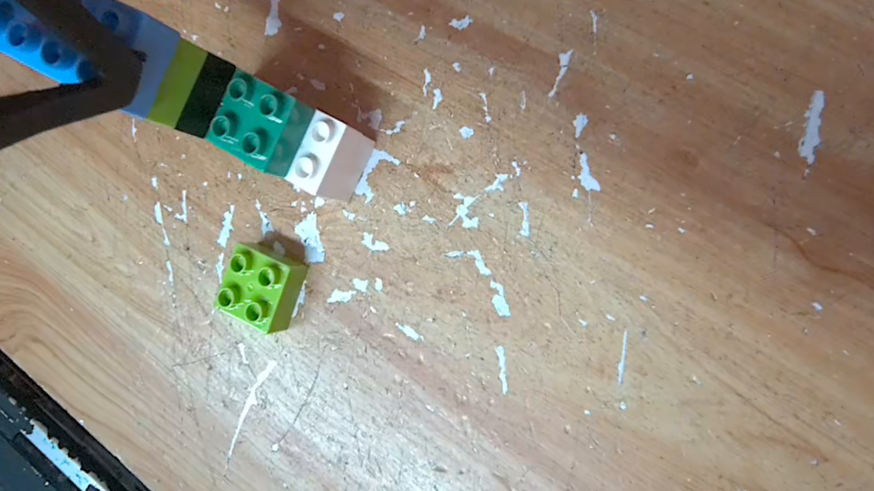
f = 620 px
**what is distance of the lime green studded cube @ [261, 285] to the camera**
0.29 m

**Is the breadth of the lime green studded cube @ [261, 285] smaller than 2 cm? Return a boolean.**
False

